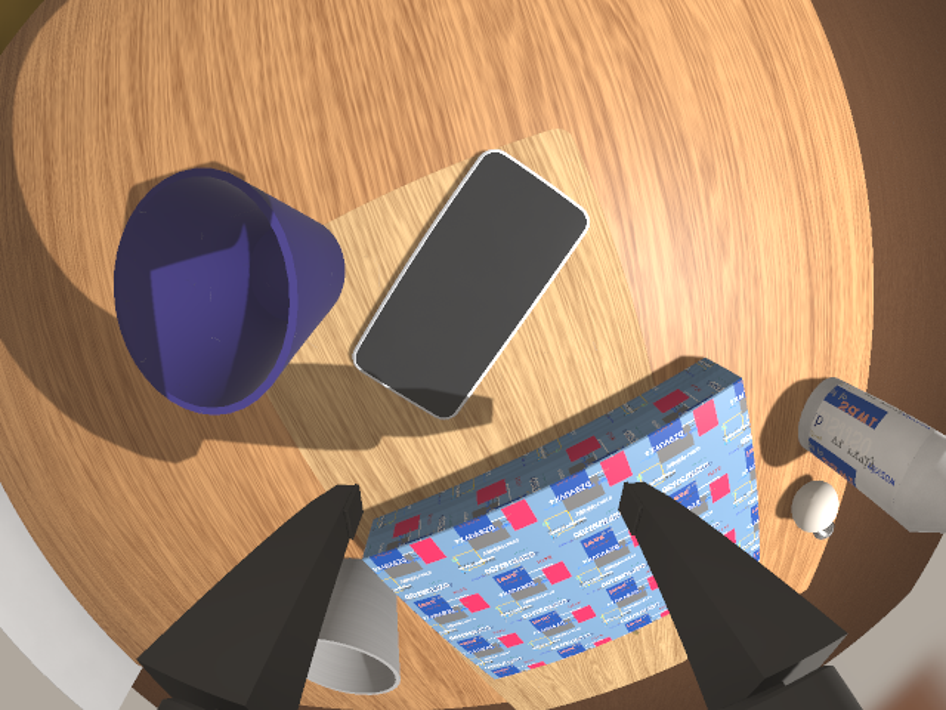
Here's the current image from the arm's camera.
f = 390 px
Q1. In the wrist camera image, what side-to-side and up-down translation aligns the tool tip with the phone seen at (x=470, y=284)? No need to be exact.
A1. 0.01 m left / 0.08 m up.

Q2. What three-part shift, in the hand's frame, reaches the cup seen at (x=359, y=629)? No need to be exact.
A2. 0.08 m left / 0.12 m down / 0.02 m forward.

Q3. From the wrist camera's point of view, how high or low is the bulb seen at (x=816, y=508) relative to the gripper's aim? No need to be exact.
A3. 0.10 m down.

Q4. Can you confirm the jaws are lined up with the box seen at (x=562, y=533) to within 0.03 m?
A4. No.

